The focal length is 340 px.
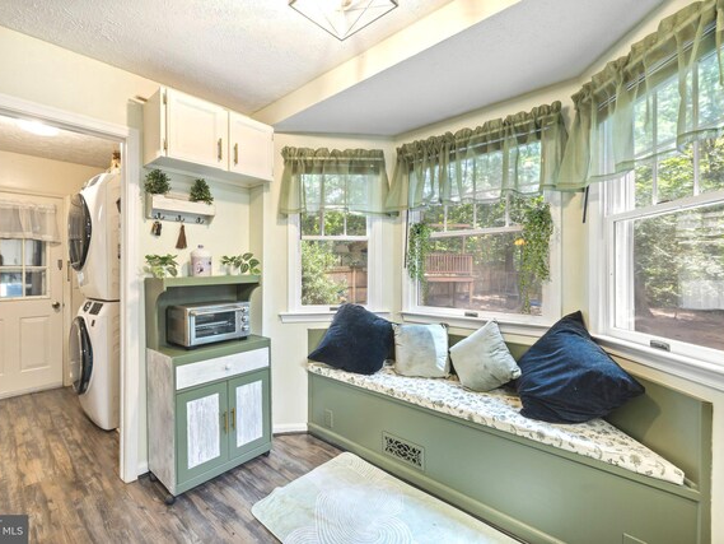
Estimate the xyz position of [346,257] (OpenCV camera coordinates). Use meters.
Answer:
(-0.13, -0.12, 2.80)

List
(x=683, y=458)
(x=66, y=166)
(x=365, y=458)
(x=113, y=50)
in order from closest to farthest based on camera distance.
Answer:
1. (x=683, y=458)
2. (x=113, y=50)
3. (x=365, y=458)
4. (x=66, y=166)

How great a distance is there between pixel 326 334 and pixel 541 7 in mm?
2186

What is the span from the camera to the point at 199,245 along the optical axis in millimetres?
2353

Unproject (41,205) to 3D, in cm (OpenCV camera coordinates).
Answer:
(-338, -70, 338)

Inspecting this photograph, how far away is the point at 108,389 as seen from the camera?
258 centimetres

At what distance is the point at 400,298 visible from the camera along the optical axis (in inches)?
109

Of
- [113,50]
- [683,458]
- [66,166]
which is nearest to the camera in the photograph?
[683,458]

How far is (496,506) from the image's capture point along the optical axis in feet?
5.74

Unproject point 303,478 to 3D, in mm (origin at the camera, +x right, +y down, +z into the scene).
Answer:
(-369, 1287, 2079)

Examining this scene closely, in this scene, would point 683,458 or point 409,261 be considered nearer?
point 683,458

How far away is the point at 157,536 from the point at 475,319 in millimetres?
2184

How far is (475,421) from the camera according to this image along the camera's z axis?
179 centimetres

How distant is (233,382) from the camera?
212 cm

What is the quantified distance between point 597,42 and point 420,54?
85 centimetres

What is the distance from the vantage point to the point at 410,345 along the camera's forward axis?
93.5 inches

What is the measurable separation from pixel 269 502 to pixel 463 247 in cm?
205

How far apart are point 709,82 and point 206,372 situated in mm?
2659

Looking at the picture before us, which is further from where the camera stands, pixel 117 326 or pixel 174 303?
pixel 117 326

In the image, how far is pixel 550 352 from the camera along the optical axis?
1.86 meters

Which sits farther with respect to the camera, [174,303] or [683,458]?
[174,303]

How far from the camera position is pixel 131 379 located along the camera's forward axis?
6.68 ft

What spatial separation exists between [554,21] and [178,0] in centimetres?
170
